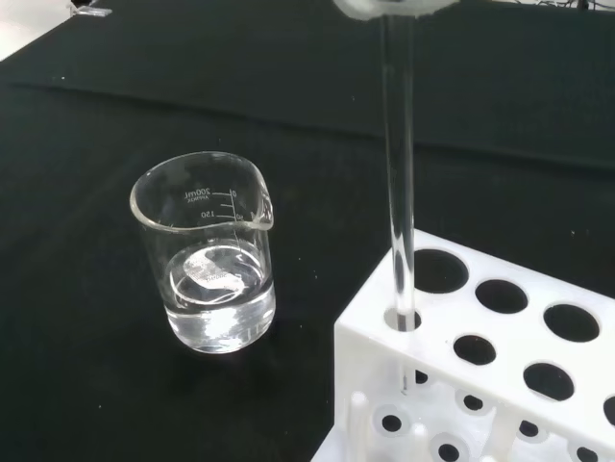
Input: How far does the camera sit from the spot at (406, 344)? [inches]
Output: 9.1in
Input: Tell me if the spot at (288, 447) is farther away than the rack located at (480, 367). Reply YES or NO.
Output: YES
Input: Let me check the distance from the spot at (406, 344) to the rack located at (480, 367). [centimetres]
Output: 2.9cm
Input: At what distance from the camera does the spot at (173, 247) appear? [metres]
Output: 0.288m
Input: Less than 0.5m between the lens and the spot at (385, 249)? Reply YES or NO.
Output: YES
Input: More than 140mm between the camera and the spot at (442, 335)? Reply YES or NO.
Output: YES
